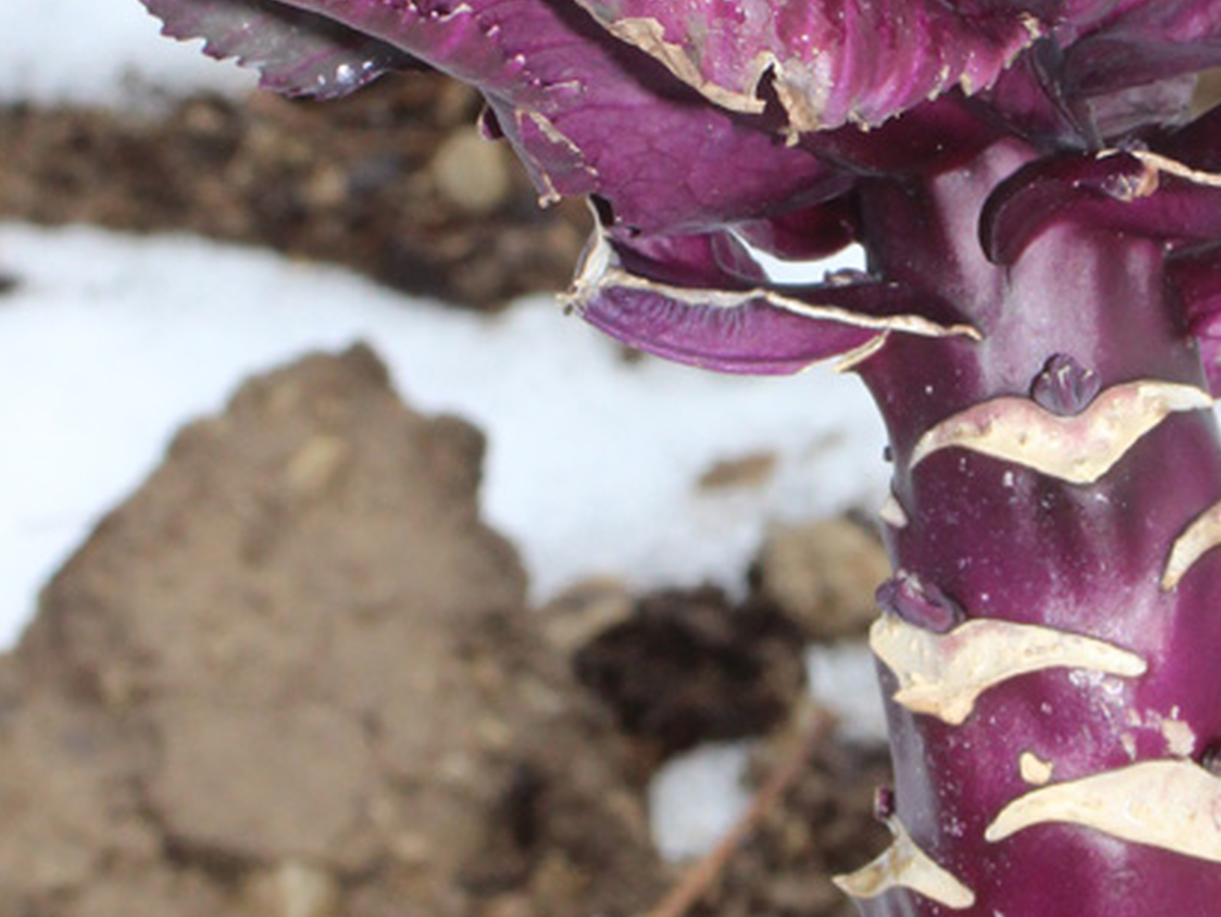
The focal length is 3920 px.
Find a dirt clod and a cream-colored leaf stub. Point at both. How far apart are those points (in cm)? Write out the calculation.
Dirt clod: pixel (823, 576), depth ~ 54.5 cm
Cream-colored leaf stub: pixel (737, 299), depth ~ 37.3 cm
Gap in the image plane ~ 5.7 cm
Depth gap = 54.5 - 37.3 = 17.2 cm
Straight-line distance = sqrt(gap in the image plane**2 + depth gap**2) = sqrt(5.7**2 + 17.2**2) = 18.1 cm
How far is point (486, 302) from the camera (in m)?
0.598
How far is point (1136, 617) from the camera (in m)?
0.370
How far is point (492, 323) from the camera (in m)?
0.599
